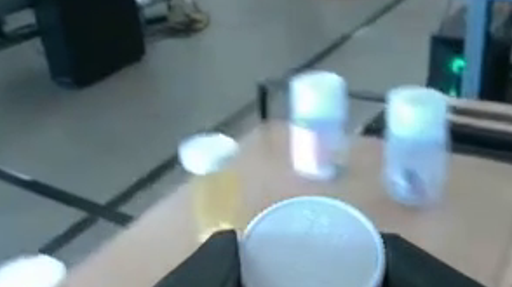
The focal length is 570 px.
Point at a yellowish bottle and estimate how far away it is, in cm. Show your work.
Position in the image: (209, 150)
Endpoints: (191, 190), (237, 179)
Apparent size = √((237 - 191)² + (190 - 179)²) = 47 px
Real size ≈ 2.3 cm
Distance = focal length · real size / apparent size = 570 · 2.3 / 47 = 27.9 cm
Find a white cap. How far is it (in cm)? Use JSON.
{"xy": [314, 246], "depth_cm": 10.3}
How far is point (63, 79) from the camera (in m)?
3.262
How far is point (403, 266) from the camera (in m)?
0.090
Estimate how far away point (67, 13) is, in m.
3.063
